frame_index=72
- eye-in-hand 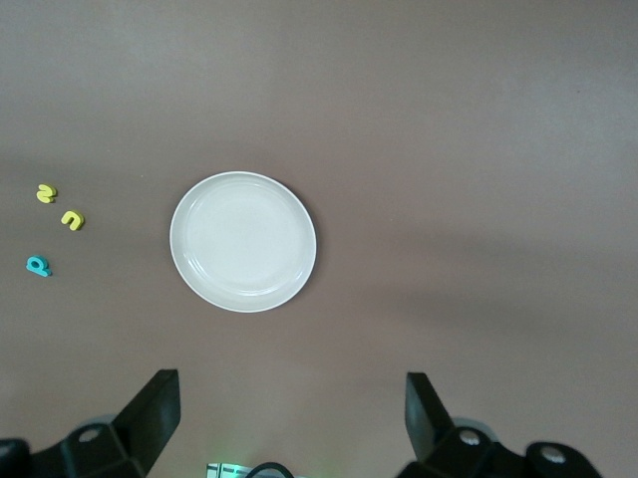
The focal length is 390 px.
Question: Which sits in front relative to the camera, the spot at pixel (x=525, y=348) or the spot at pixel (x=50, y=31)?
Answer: The spot at pixel (x=50, y=31)

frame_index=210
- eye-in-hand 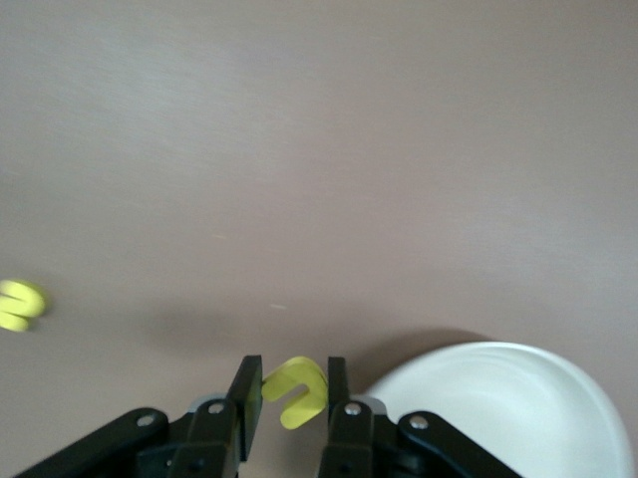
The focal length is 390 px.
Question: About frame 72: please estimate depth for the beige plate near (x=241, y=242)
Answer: Roughly 21.2 in

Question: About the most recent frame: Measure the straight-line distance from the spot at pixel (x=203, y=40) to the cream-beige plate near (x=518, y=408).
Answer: Roughly 11.7 in

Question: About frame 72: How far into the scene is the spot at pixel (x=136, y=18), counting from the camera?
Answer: Roughly 18.5 in

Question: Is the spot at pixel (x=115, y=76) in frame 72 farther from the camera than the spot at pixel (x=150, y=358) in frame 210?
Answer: Yes

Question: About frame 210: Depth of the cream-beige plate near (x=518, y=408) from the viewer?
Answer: Roughly 9.8 in

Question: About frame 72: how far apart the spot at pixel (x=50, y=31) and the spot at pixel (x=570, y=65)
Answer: Roughly 25.4 in

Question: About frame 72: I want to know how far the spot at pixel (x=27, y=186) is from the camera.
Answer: Roughly 21.1 in

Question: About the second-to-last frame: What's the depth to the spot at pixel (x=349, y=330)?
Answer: Roughly 22.7 in

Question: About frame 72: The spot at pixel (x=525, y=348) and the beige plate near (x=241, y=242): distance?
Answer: Roughly 17.6 in

